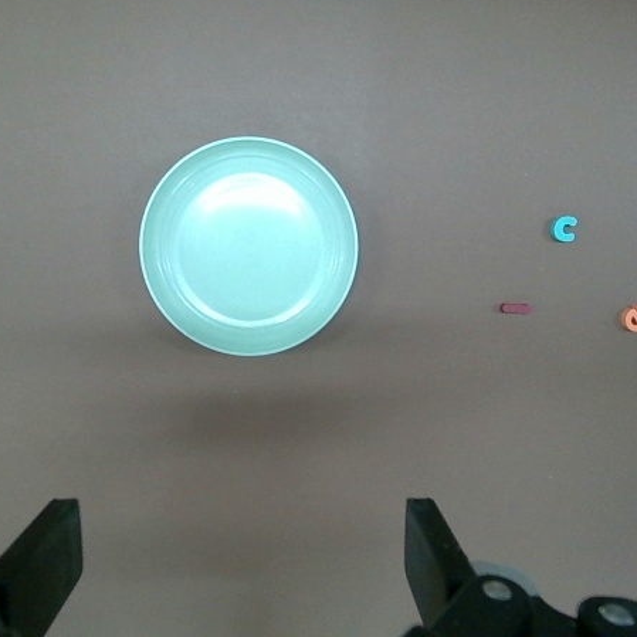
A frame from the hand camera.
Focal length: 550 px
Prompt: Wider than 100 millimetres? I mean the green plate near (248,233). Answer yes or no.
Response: Yes

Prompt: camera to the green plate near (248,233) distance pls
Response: 515 millimetres

